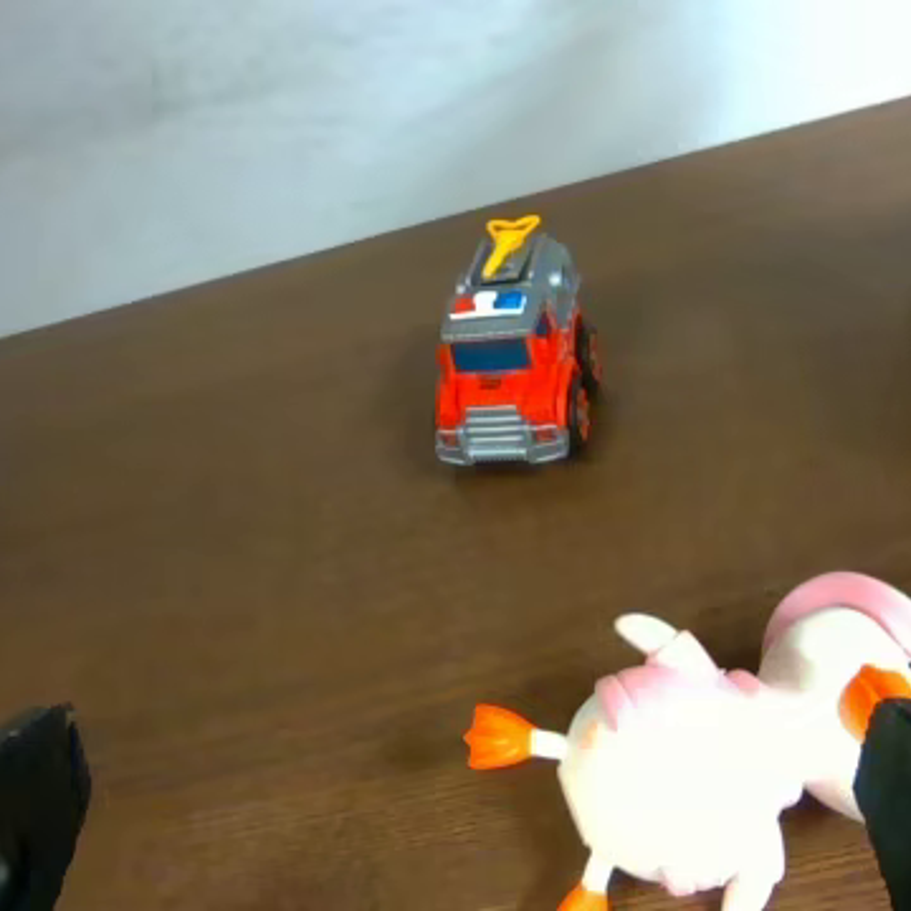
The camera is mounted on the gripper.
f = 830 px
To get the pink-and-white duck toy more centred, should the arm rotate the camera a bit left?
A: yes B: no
B

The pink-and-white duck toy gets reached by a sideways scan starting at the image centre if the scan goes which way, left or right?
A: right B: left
A

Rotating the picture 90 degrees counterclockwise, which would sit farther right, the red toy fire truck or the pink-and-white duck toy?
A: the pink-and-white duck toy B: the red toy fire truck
A

